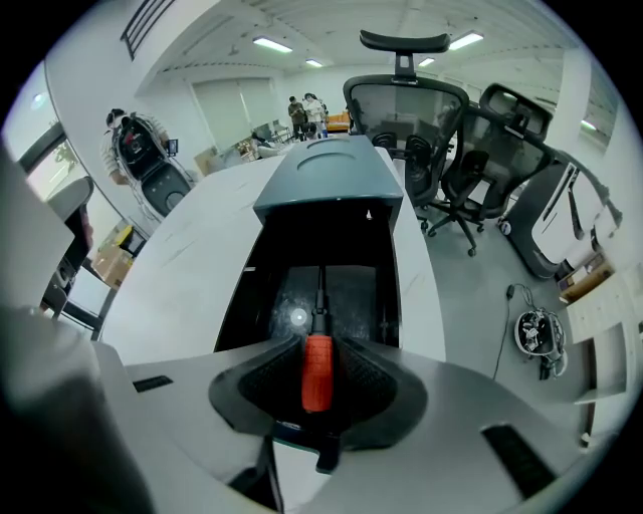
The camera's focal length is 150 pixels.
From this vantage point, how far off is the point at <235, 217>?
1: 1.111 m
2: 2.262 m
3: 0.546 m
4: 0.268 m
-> 4
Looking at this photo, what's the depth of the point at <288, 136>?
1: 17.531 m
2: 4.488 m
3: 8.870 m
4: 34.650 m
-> 2
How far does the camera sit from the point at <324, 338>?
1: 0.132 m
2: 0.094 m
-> 2
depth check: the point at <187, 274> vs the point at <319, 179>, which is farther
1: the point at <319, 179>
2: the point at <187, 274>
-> 2
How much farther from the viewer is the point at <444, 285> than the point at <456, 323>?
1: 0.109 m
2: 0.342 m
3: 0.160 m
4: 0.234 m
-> 3
